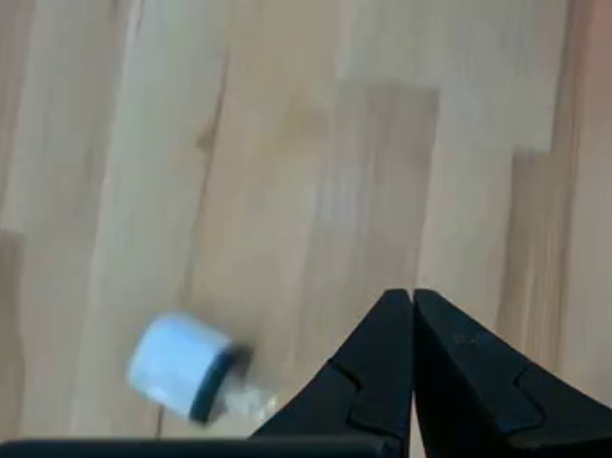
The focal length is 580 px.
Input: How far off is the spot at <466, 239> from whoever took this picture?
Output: The camera is 22.2 centimetres from the spot at <466, 239>.
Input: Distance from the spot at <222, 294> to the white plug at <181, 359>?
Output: Approximately 3.5 centimetres.
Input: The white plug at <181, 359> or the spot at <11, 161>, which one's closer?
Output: The white plug at <181, 359>.
